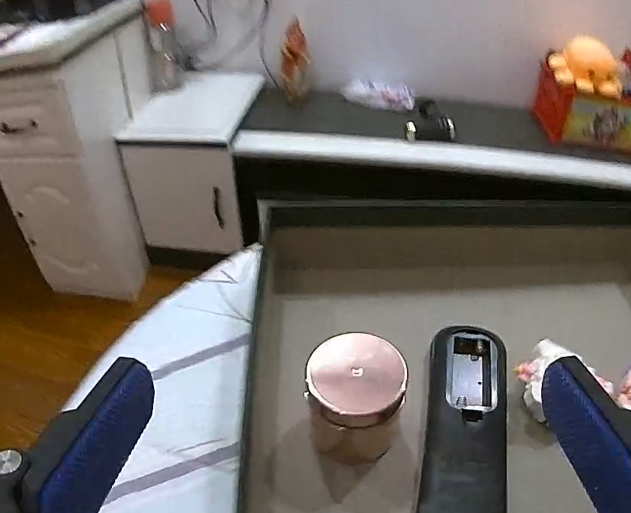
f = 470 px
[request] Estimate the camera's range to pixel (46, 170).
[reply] approximately 95.6 cm
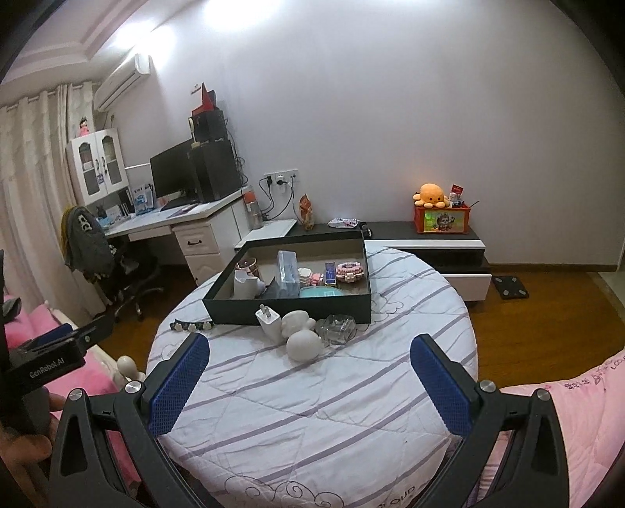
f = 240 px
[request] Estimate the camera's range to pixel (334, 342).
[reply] approximately 32.8 cm
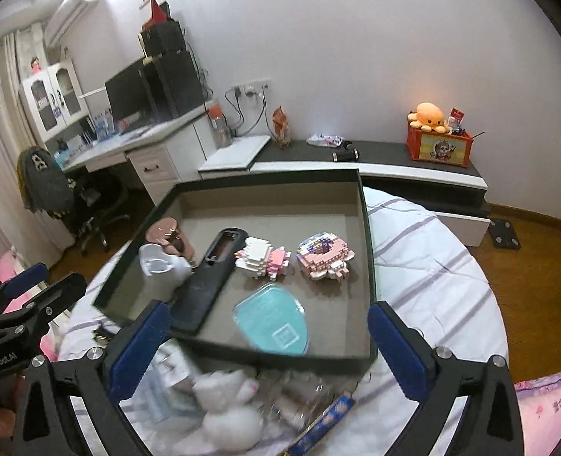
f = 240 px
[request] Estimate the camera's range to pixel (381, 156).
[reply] approximately 105.4 cm
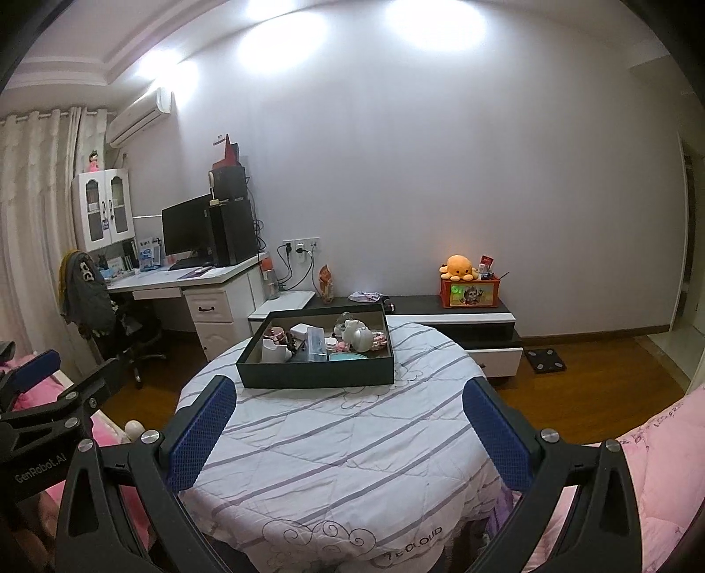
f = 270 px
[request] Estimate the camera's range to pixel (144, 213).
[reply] approximately 184.0 cm
